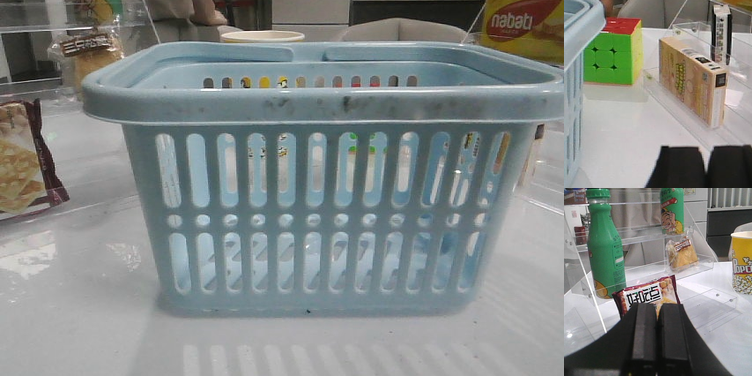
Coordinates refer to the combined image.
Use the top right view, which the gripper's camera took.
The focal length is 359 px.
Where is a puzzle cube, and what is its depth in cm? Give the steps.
Position in the image: (613, 52)
Edge pixels: (612, 84), (615, 18)
Span in pixels = √((615 - 612)² + (84 - 18)²) = 66 px
Actual span ≈ 11.6 cm
Distance = focal length × actual span / span in pixels = 359 × 11.6 / 66 = 63.1 cm
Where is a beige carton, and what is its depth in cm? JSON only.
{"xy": [691, 80], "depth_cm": 50.1}
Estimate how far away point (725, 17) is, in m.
0.481
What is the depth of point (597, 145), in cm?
45.1
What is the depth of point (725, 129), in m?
0.496
